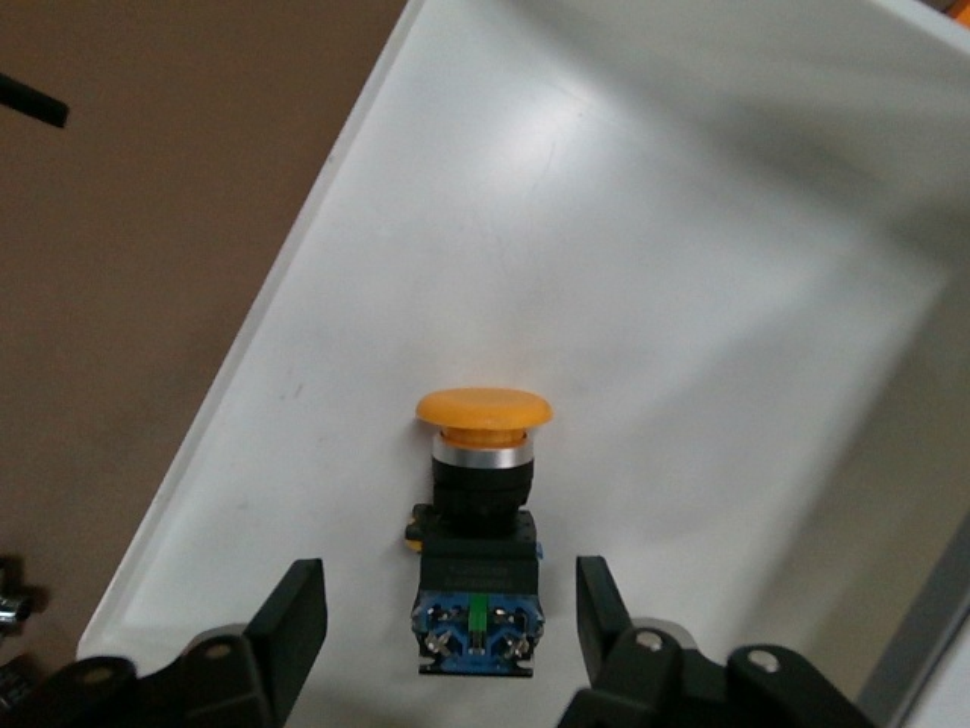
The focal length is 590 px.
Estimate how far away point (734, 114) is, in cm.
18.0
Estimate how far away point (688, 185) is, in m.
0.184
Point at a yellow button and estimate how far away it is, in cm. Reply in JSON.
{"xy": [473, 416], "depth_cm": 16.2}
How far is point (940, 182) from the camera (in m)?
0.165
